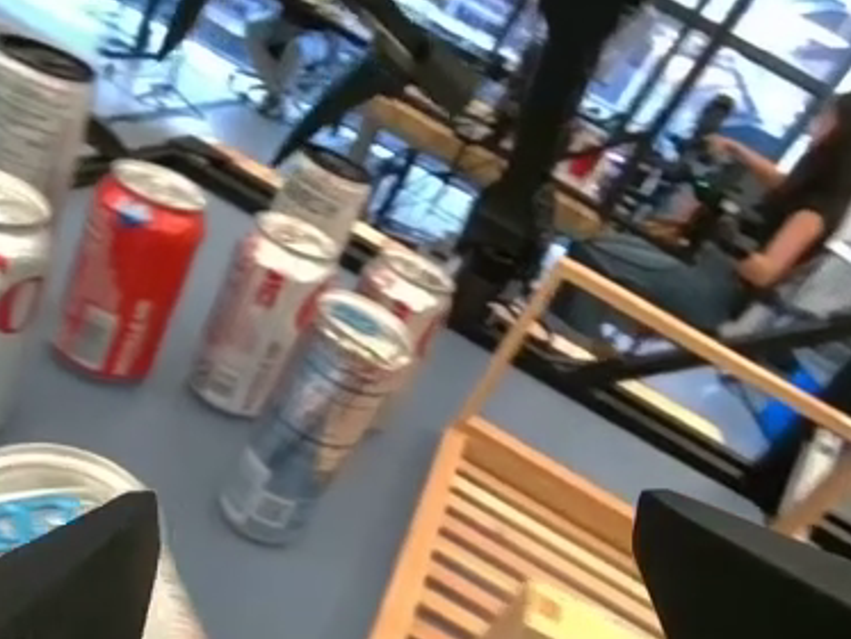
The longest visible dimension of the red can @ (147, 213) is 126 mm.
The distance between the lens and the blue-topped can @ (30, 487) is 186 mm.
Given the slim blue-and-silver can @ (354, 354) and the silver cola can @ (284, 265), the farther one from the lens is the silver cola can.
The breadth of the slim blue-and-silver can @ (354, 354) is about 46 mm.
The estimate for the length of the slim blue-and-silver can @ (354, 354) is 138 mm.
